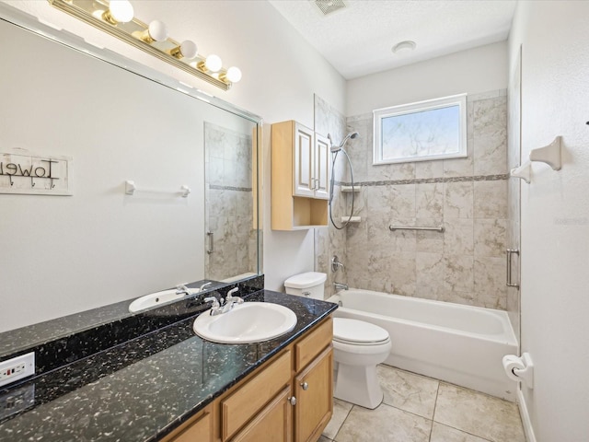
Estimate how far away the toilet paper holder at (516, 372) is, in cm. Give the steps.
Endpoints: (527, 352), (527, 387)
Physical size ≈ 19.7 cm
Size in pixels = 387 - 352 = 35 px
Focal length ≈ 290 px
Distance from the camera = focal length × physical size / size in pixels = 290 × 19.7 / 35 = 163.2 cm
